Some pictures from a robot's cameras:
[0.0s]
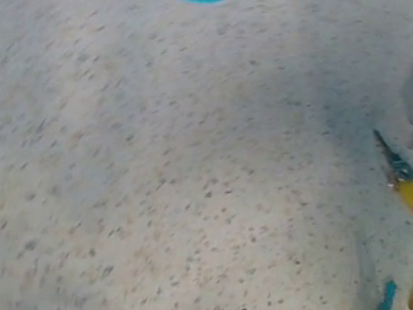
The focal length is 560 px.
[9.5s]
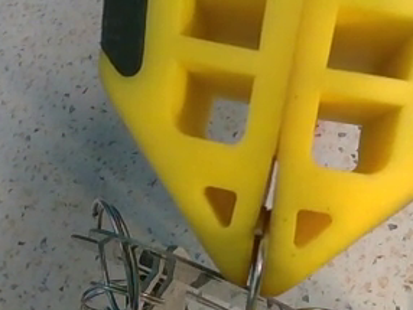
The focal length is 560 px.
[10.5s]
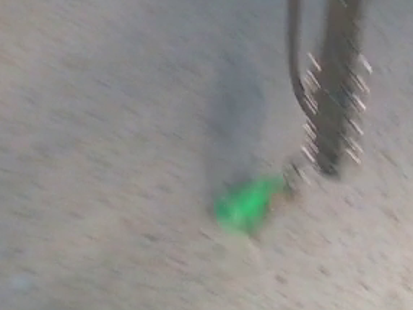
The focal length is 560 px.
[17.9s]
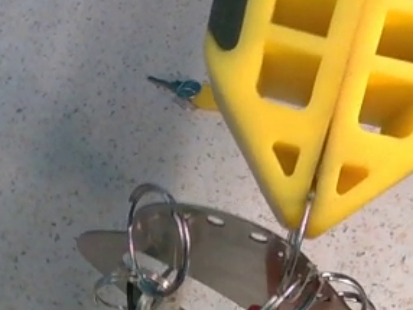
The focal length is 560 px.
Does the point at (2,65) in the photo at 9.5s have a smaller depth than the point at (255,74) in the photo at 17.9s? No.
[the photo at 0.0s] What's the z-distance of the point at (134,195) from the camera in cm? 30.2 centimetres.
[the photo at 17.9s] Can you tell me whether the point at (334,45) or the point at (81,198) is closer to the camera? The point at (334,45).
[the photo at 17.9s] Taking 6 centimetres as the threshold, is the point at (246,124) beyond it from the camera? Yes.
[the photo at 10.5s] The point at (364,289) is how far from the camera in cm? 29.6 centimetres.
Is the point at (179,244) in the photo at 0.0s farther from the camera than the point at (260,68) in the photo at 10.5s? No.
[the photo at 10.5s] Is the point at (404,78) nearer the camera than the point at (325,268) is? No.
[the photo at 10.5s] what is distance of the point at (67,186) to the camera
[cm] 33.2 centimetres.
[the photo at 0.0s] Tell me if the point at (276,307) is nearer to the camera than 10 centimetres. No.
